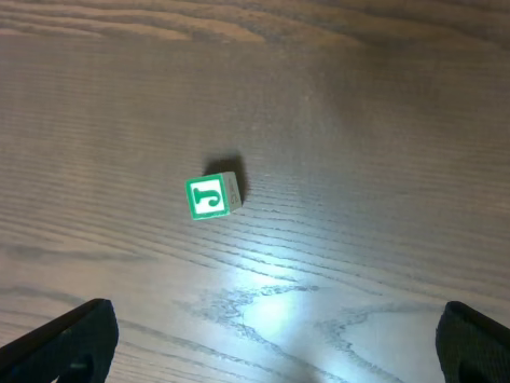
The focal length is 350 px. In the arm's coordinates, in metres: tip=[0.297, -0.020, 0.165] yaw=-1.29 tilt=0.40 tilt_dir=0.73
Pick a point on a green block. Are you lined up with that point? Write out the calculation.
Green block: at (214, 199)
Going straight down, the gripper lands at: (313, 218)
Gap right in the picture ≈ -0.068 m
Gap up in the picture ≈ 0.016 m
Picture right, in the arm's axes = (cos(yaw), sin(yaw)) = (cos(-1.29), sin(-1.29)) = (0.277, -0.961)
Picture up, in the arm's axes = (-sin(yaw), cos(yaw)) = (0.961, 0.277)
Move = gap right × picture right + gap up × picture up = -0.068 × (0.277, -0.961) + 0.016 × (0.961, 0.277) = (-0.003, 0.070) m
Target = tip + move = (0.297, -0.020) + (-0.003, 0.070) = (0.294, 0.050) m
Length of the move = √((-0.003)² + 0.070²) = 0.070 m
Lined up (within 0.02 m)? 0.070 ≥ 0.02, so no
